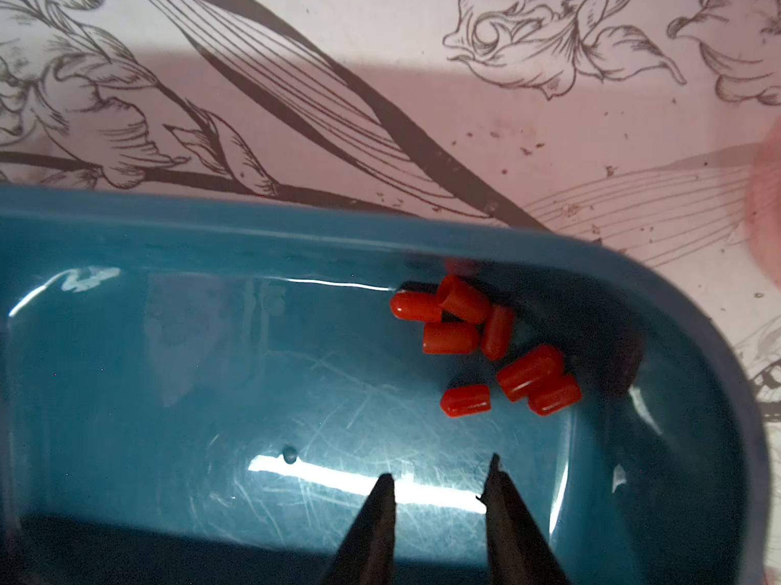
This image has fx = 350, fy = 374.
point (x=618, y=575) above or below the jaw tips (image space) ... Below
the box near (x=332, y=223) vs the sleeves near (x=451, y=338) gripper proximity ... The sleeves
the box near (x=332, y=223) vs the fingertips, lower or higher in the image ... Higher
